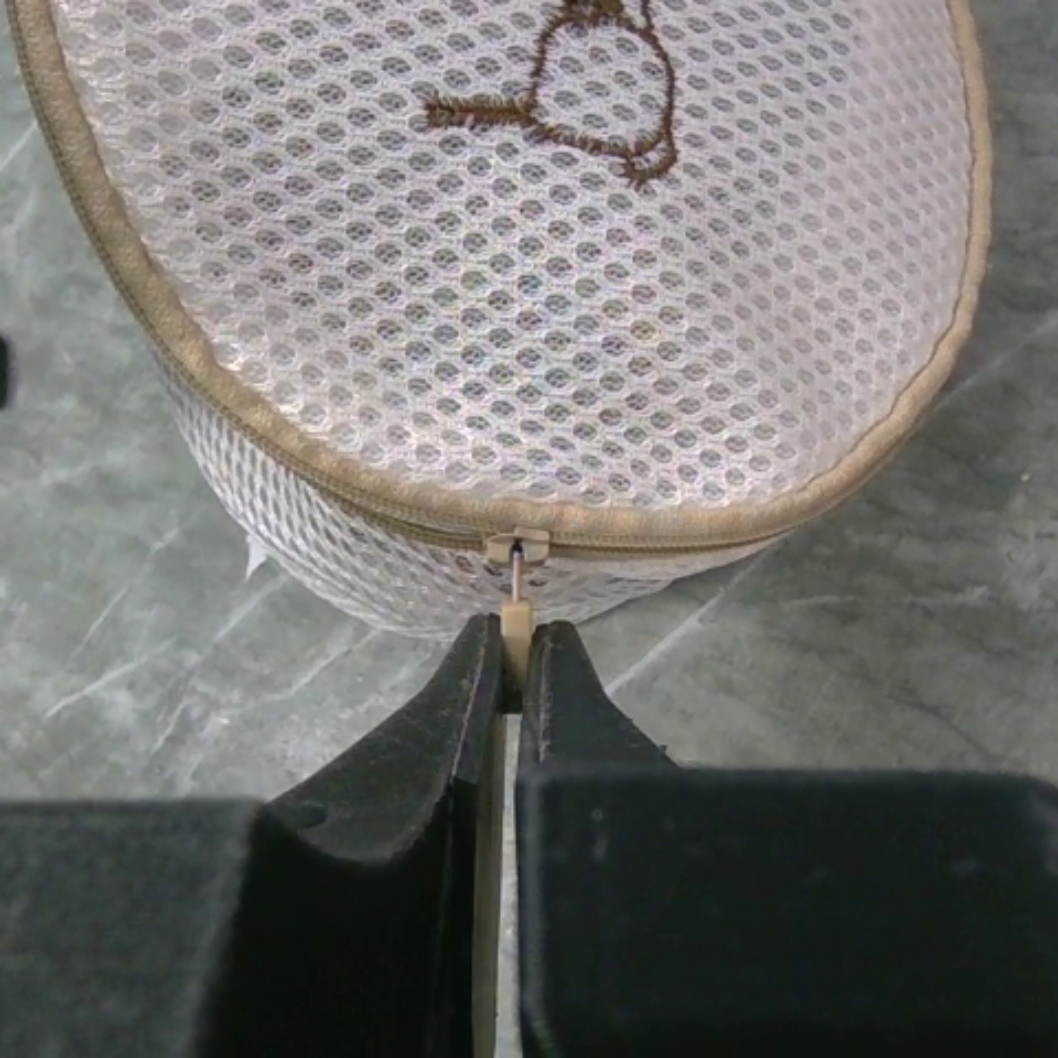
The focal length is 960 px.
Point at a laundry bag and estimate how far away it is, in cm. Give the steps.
Location: (543, 252)
Opposite edges: (139, 317), (968, 317)
Size in pixels = 968 - 139 = 829 px
Physical size ~ 13.8 cm
Distance from the camera = focal length * physical size / size in pixels = 960 * 13.8 / 829 = 16.0 cm
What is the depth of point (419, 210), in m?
0.143
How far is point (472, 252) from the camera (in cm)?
14.5
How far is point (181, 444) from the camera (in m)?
0.293
